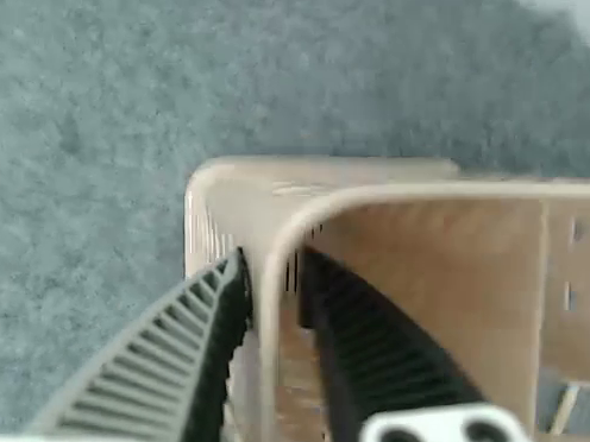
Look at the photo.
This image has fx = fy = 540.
<question>Less than 50 cm between the lens and the spot at (581, 421)? Write 1 for yes and 0 for no.</question>
<answer>1</answer>
<question>From the camera, how far is the spot at (163, 203)?</question>
<answer>The range from the camera to the spot at (163, 203) is 26.0 cm.</answer>
<question>What depth would a depth sensor at the camera report for the spot at (31, 114)?</question>
<answer>The spot at (31, 114) is at a depth of 25.6 cm.</answer>
<question>Work out how far the spot at (120, 285) is from the camera's viewpoint.</question>
<answer>The scene depth at the spot at (120, 285) is 25.1 cm.</answer>
<question>Tell me the distance between the spot at (163, 203) and the spot at (164, 126).</question>
<answer>The distance separating the spot at (163, 203) and the spot at (164, 126) is roughly 3.9 cm.</answer>
<question>Tell me if the spot at (164, 126) is nearer to the camera than 39 cm. Write 1 for yes and 0 for no.</question>
<answer>1</answer>
